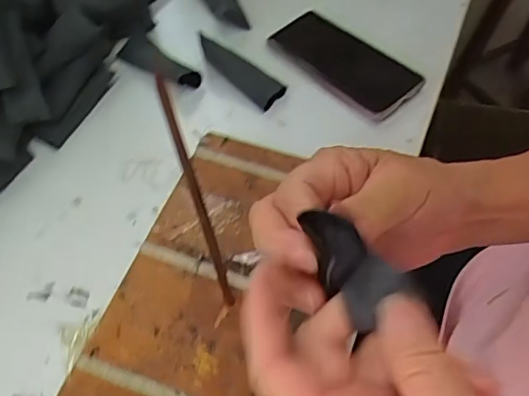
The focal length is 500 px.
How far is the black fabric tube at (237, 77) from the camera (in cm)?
51.3
